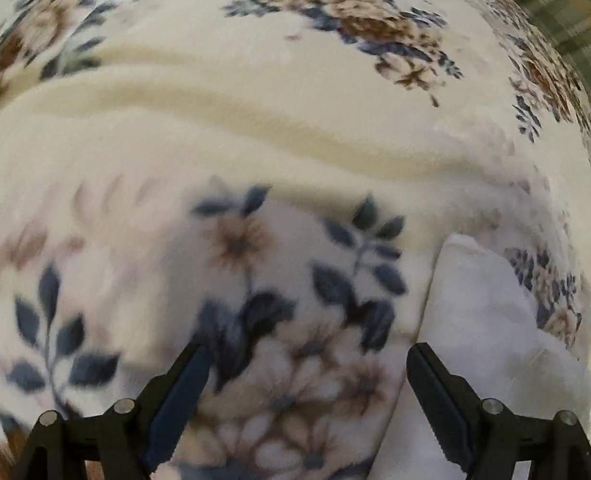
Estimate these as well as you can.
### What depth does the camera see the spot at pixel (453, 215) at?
That's 0.189 m.

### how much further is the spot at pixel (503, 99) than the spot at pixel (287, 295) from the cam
The spot at pixel (503, 99) is farther by 0.130 m.

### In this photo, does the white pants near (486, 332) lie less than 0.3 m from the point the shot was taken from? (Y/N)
Y

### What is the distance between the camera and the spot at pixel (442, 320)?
It's 0.153 m away.

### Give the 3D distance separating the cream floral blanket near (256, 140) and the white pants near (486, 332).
About 0.177 m, straight-line.

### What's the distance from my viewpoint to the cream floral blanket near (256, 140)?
Its depth is about 0.158 m.

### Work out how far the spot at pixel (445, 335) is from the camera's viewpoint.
Depth: 0.146 m.

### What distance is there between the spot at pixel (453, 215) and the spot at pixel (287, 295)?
About 0.134 m, straight-line.

